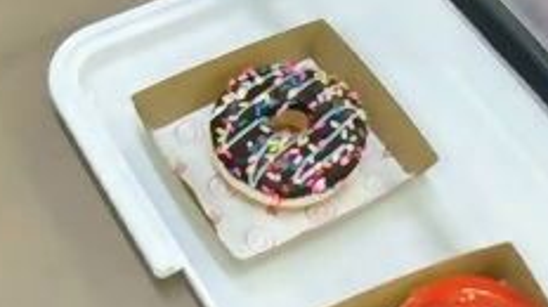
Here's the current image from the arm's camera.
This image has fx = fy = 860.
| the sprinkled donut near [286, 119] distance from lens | 50 cm |
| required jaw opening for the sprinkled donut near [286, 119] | 9 cm |
